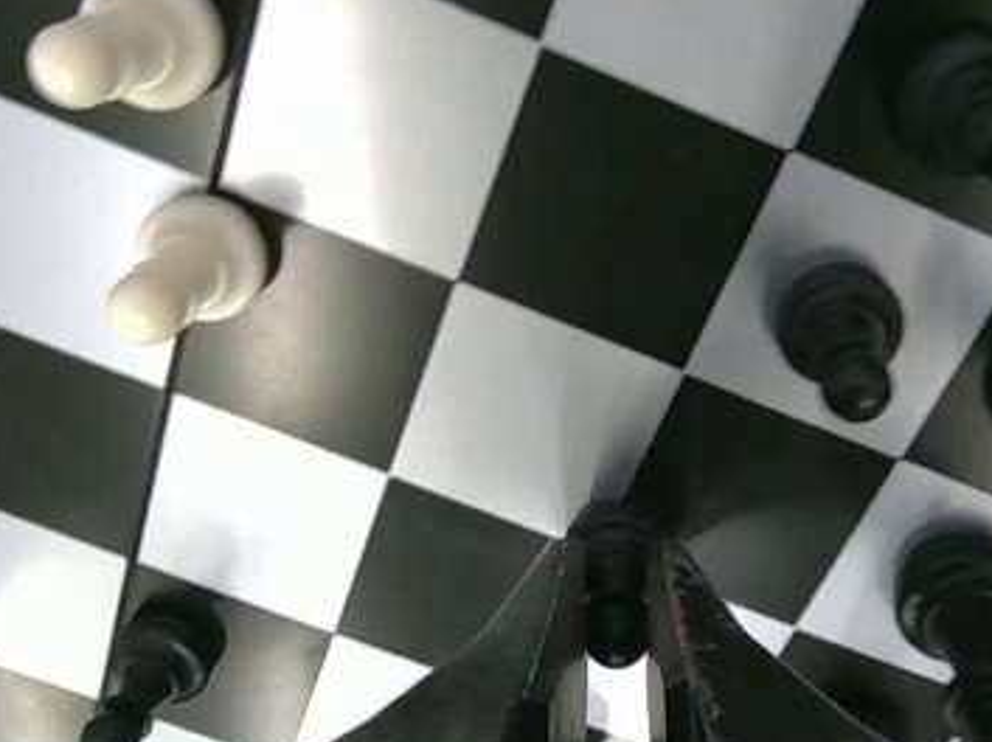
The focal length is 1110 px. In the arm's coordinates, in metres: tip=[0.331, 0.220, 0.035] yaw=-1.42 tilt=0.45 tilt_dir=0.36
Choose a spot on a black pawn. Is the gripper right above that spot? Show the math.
Black pawn: at (614, 588)
Spot straight below the gripper: (610, 573)
Offset right in the picture ~ 0.001 m
Offset up in the picture ~ 0.000 m
Picture right, in the arm's axes = (cos(yaw), sin(yaw)) = (cos(-1.42), sin(-1.42)) = (0.150, -0.989)
Picture up, in the arm's axes = (-sin(yaw), cos(yaw)) = (0.989, 0.150)
Move = offset right * picture right + offset up * picture up = 0.001 * (0.150, -0.989) + 0.000 * (0.989, 0.150) = (0.000, -0.001) m
Target = tip + move = (0.331, 0.220) + (0.000, -0.001) = (0.331, 0.219) m
Length of the move = sqrt(0.000**2 + (-0.001)**2) = 0.001 m
Lined up (within 0.02 m)? 0.001 < 0.02, so yes
